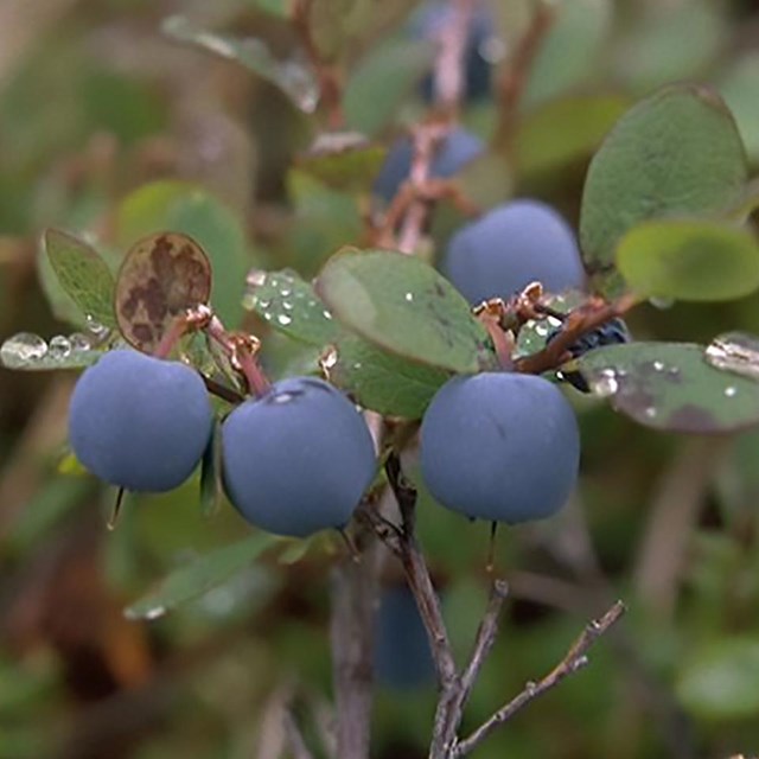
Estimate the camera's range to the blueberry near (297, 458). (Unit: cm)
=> 13.7 centimeters
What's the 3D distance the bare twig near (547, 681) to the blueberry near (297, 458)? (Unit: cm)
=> 2.1 centimeters
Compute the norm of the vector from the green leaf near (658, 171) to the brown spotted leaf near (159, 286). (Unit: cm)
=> 3.1 centimeters
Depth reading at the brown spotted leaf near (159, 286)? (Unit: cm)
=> 14.5 centimeters
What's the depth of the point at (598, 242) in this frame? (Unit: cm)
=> 14.8 centimeters
